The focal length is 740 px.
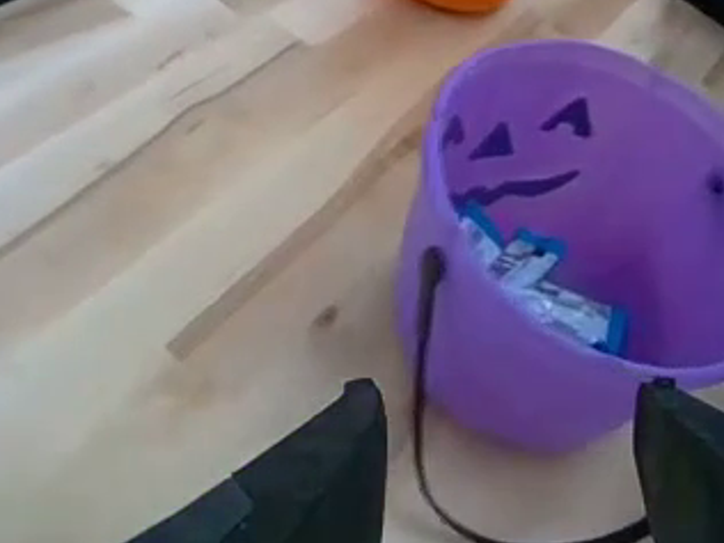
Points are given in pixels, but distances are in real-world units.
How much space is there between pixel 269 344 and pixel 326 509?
0.313m

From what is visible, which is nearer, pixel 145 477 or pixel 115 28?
pixel 145 477

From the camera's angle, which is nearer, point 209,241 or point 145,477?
point 145,477

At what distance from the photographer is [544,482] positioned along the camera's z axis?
368mm

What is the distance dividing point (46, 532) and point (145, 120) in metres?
0.232

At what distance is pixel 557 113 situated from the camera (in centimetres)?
38.0

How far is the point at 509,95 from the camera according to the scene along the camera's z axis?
0.363 metres

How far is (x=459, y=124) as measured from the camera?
354 mm

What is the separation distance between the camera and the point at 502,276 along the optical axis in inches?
16.00

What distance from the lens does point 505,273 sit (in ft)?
1.335

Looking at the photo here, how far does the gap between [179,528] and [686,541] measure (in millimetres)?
58

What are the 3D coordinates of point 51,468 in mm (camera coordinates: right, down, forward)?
(-132, 85, 332)

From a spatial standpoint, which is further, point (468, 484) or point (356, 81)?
point (356, 81)

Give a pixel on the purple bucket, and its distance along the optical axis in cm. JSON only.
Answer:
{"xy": [610, 241], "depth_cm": 41.4}

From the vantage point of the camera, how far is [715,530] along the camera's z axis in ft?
0.250

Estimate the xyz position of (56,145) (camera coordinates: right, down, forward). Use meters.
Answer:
(-0.164, -0.068, 0.423)

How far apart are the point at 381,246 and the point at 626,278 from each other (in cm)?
14.2

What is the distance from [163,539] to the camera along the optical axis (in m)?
0.065
